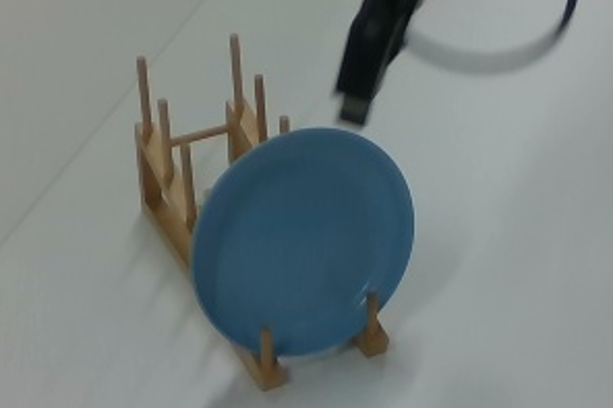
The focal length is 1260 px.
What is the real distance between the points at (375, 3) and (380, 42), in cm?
3.3
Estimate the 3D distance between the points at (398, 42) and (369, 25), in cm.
4.6
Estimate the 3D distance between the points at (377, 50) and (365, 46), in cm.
0.9
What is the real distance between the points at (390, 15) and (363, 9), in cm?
2.9
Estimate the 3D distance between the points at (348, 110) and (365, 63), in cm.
6.1
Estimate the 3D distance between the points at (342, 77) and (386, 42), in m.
0.043
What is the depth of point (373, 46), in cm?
81.7
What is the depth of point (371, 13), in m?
0.833
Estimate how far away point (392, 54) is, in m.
0.852
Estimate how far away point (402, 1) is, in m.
0.826
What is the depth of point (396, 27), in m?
0.850
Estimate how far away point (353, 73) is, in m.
0.855
